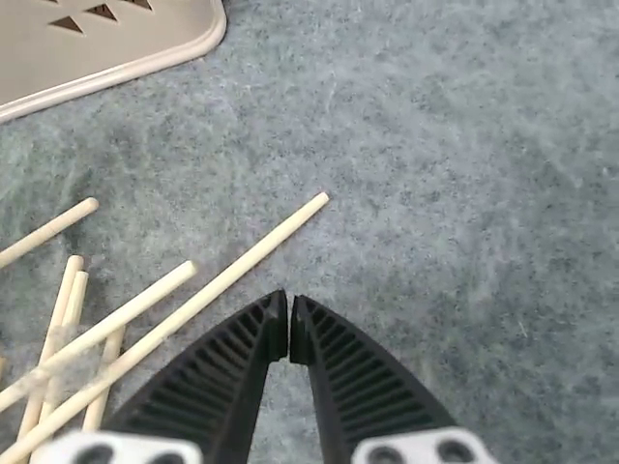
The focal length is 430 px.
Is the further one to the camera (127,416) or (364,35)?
(364,35)

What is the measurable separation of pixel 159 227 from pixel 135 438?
119mm

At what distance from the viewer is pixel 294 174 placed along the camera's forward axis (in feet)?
0.596

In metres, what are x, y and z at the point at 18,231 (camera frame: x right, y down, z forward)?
(-0.132, 0.000, 0.192)

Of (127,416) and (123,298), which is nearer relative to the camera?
(127,416)

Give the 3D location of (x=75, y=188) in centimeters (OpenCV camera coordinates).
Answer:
(-10.8, -1.9, 19.5)

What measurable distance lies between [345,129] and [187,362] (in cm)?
12.2

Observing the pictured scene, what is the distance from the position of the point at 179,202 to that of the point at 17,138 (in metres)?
0.097

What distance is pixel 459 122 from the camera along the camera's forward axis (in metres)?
0.178

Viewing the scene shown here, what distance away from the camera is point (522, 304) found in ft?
0.491

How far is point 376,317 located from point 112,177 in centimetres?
13.1

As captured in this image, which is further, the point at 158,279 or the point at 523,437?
the point at 158,279

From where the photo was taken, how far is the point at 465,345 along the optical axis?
5.81 inches

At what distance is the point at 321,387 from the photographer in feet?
0.309

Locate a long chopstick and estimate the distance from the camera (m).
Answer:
(246, 260), 0.168 m

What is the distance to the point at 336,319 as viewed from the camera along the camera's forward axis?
0.386ft

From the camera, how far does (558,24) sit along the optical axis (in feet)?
0.617

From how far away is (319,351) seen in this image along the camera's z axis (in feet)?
0.342
